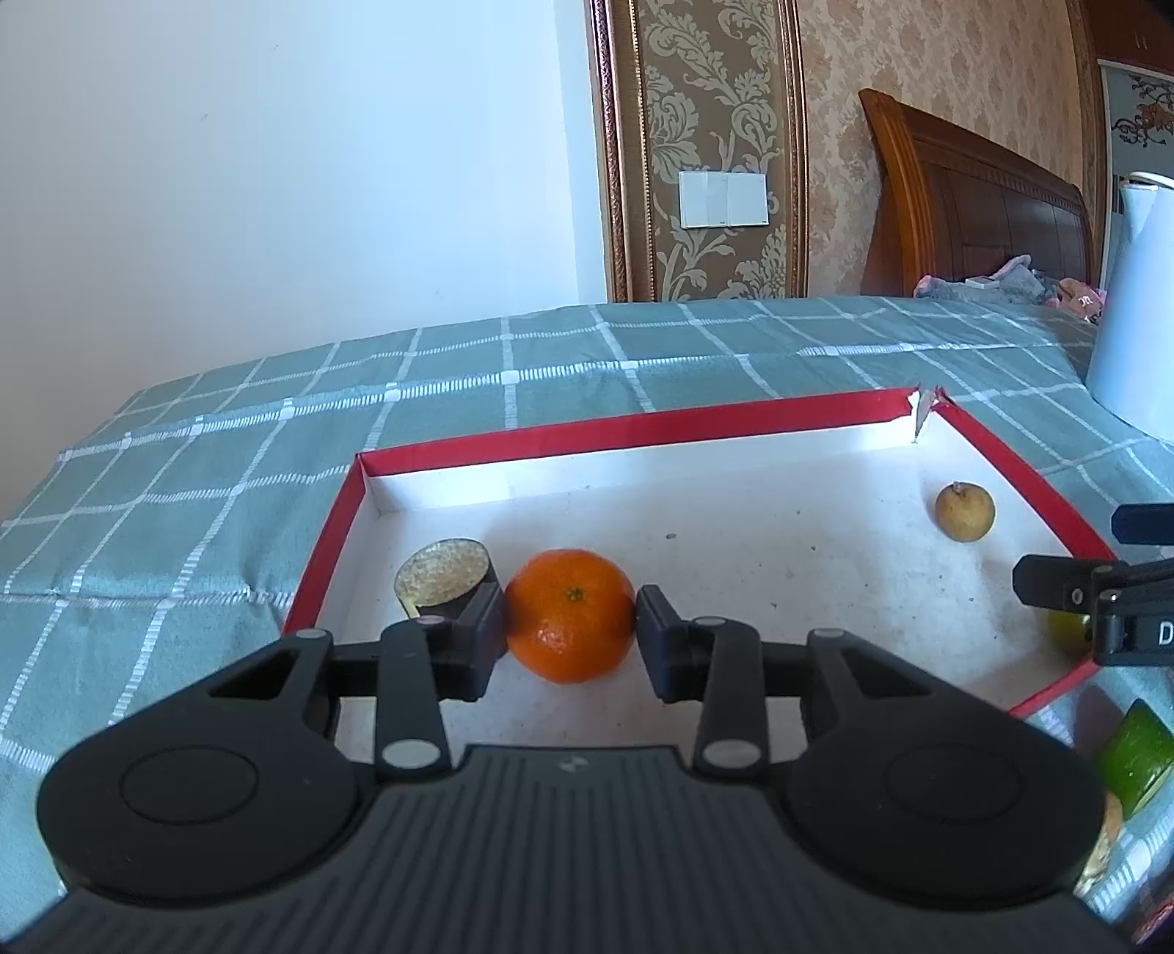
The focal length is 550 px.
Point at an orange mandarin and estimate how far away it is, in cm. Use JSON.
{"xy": [571, 617], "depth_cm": 14.4}
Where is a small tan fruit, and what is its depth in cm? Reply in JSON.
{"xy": [963, 511], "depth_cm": 19.5}
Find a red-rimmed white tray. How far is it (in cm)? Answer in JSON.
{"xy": [507, 441], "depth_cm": 25.9}
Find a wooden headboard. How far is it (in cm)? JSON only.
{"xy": [976, 213], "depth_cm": 95.2}
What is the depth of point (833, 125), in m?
0.826
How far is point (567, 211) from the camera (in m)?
0.763
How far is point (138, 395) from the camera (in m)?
0.490
